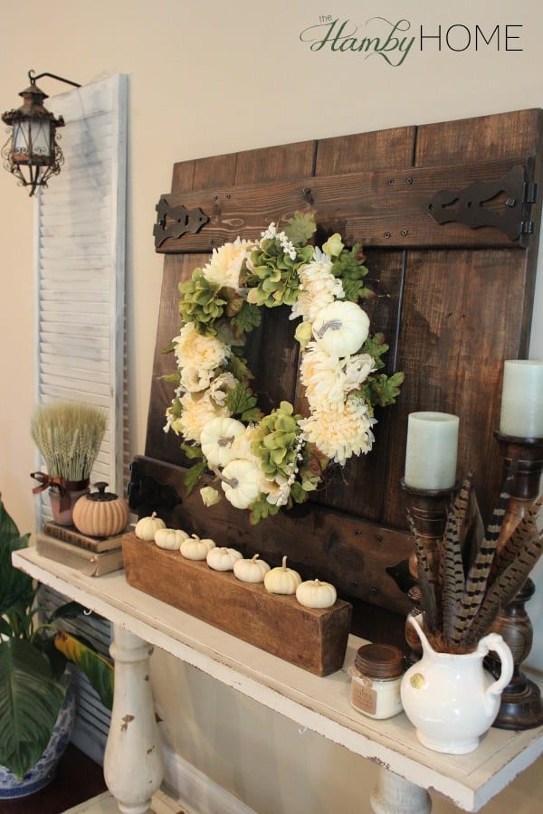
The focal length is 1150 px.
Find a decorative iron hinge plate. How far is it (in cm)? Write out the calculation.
Pixel: (491, 203)
Endpoints: (428, 211), (536, 197)
Span in the image = sqrt((536 - 428)^2 + (211 - 197)^2) = 109 px
Actual span ≈ 15.1 cm
Distance = focal length * actual span / span in the image = 1150 * 15.1 / 109 = 159.3 cm
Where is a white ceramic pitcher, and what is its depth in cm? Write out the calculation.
Pixel: (454, 693)
Endpoints: (425, 745), (489, 633)
Span in the image = sqrt((489 - 425)^2 + (745 - 633)^2) = 129 px
Actual span ≈ 16.4 cm
Distance = focal length * actual span / span in the image = 1150 * 16.4 / 129 = 146.2 cm
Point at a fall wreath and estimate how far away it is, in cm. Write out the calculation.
Pixel: (324, 366)
Endpoints: (251, 521), (302, 214)
Span in the image = sqrt((302 - 251)^2 + (521 - 214)^2) = 311 px
Actual span ≈ 47.7 cm
Distance = focal length * actual span / span in the image = 1150 * 47.7 / 311 = 176.4 cm
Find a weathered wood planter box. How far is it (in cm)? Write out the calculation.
Pixel: (242, 608)
Endpoints: (124, 557), (345, 651)
Span in the image = sqrt((345 - 124)^2 + (651 - 557)^2) = 240 px
Actual span ≈ 36.6 cm
Distance = focal length * actual span / span in the image = 1150 * 36.6 / 240 = 175.4 cm
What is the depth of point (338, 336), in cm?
167.9
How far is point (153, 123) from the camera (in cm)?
227.4
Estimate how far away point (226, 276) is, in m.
1.843
